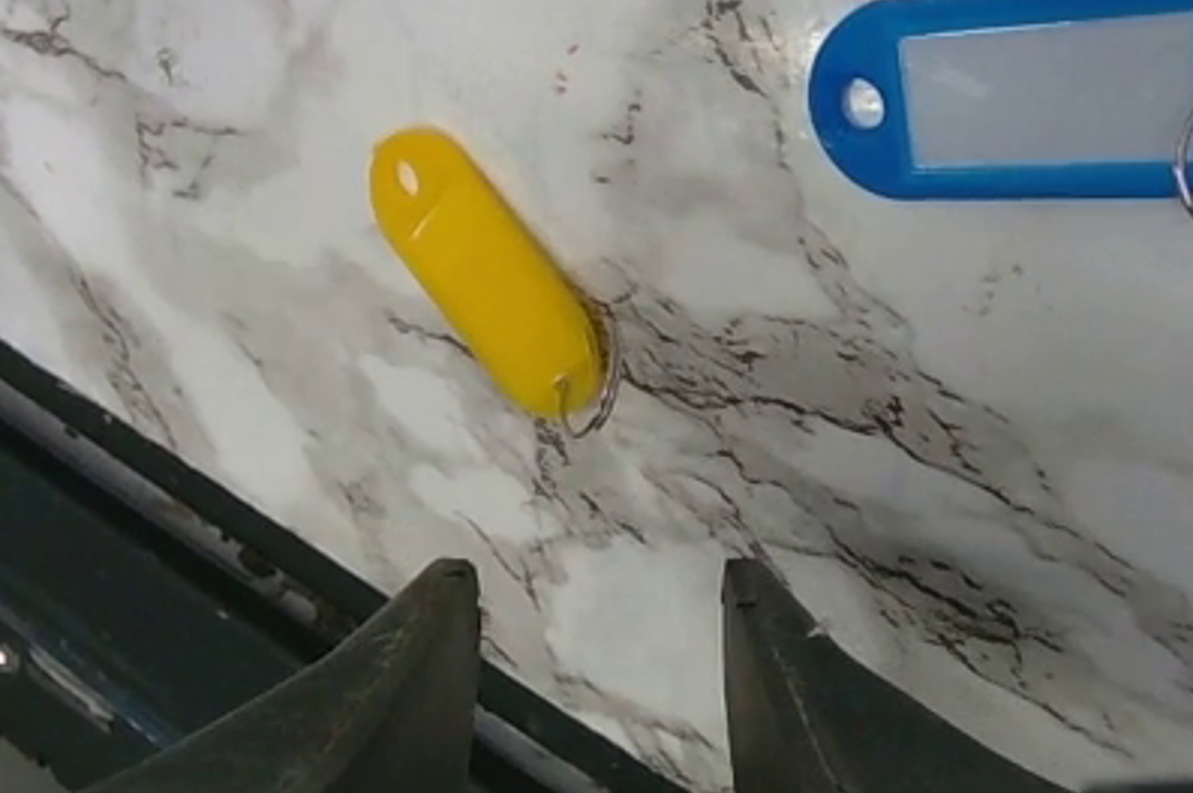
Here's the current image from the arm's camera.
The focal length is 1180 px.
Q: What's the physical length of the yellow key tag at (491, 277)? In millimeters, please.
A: Around 52 mm.
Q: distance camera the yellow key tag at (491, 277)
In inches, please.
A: Around 6.8 in.
